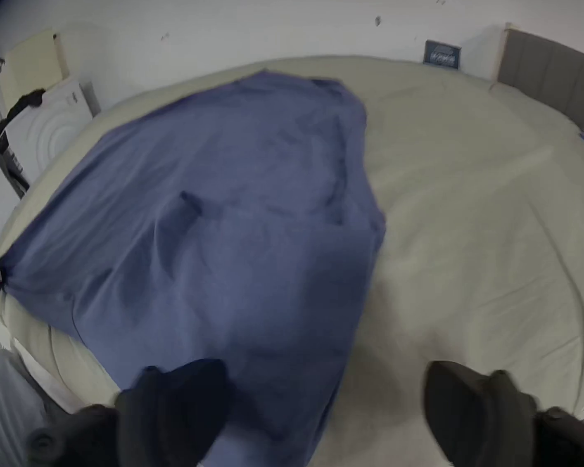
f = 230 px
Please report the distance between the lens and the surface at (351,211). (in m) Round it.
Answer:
The camera is 0.18 m from the surface at (351,211).
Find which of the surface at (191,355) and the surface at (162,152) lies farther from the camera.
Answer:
The surface at (162,152) is more distant.
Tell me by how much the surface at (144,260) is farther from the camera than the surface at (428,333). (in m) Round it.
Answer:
That's about 0.05 m.
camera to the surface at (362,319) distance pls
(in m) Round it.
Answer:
Somewhere near 0.12 m.
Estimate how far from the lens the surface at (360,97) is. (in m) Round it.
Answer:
The depth is 0.35 m.
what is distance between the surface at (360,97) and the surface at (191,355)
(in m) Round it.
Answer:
Approximately 0.42 m.
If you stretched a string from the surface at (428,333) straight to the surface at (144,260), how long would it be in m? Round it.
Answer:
Approximately 0.20 m.
